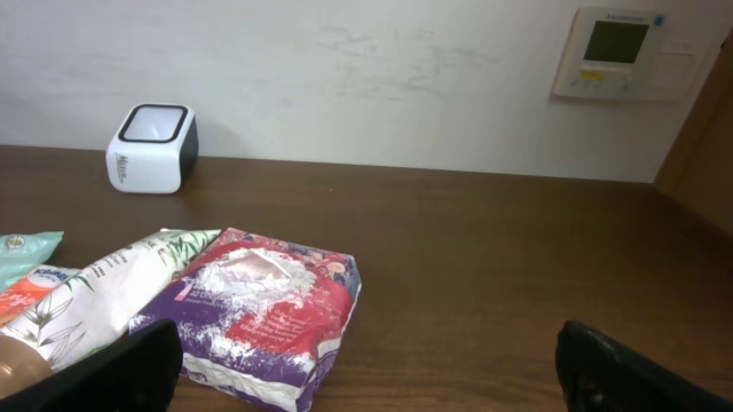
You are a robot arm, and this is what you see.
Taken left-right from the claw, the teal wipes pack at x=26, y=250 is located 30.1 cm left.
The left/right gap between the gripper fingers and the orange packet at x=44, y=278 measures 26.6 cm left.
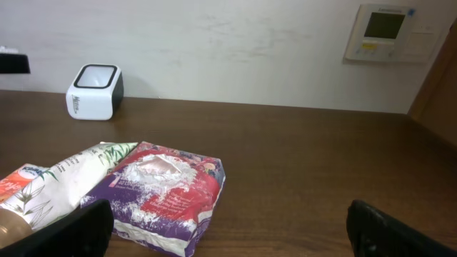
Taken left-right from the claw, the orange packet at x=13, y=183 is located 26.9 cm left.
